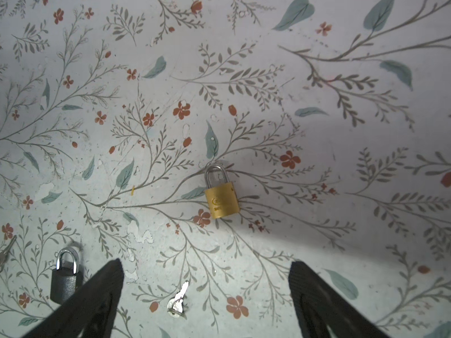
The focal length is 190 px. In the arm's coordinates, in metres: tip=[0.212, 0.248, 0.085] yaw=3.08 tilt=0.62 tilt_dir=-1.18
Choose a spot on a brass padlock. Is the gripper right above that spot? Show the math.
Brass padlock: pixel (222, 199)
Where the gripper would land: (230, 233)
Offset right in the image ≈ -0.005 m
Offset up in the image ≈ 0.029 m
Image right, in the arm's axes = (cos(yaw), sin(yaw)) = (cos(3.08), sin(3.08)) = (-0.998, 0.062)
Image up, in the arm's axes = (-sin(yaw), cos(yaw)) = (-0.062, -0.998)
Move = offset right × image right + offset up × image up = -0.005 × (-0.998, 0.062) + 0.029 × (-0.062, -0.998) = (0.003, -0.029) m
Goal = tip + move = (0.212, 0.248) + (0.003, -0.029) = (0.215, 0.219) m
Length of the move = √(0.003² + (-0.029)²) = 0.029 m
Lined up (within 0.02 m)? 0.029 ≥ 0.02, so no
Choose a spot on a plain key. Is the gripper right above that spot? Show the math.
Plain key: pixel (177, 297)
Where the gripper would land: (230, 233)
Offset right in the image ≈ -0.050 m
Offset up in the image ≈ -0.056 m
Image right, in the arm's axes = (cos(yaw), sin(yaw)) = (cos(3.08), sin(3.08)) = (-0.998, 0.062)
Image up, in the arm's axes = (-sin(yaw), cos(yaw)) = (-0.062, -0.998)
Move = offset right × image right + offset up × image up = -0.050 × (-0.998, 0.062) + (-0.056) × (-0.062, -0.998) = (0.053, 0.053) m
Goal = tip + move = (0.212, 0.248) + (0.053, 0.053) = (0.265, 0.301) m
Length of the move = √(0.053² + 0.053²) = 0.075 m
Lined up (within 0.02 m)? 0.075 ≥ 0.02, so no
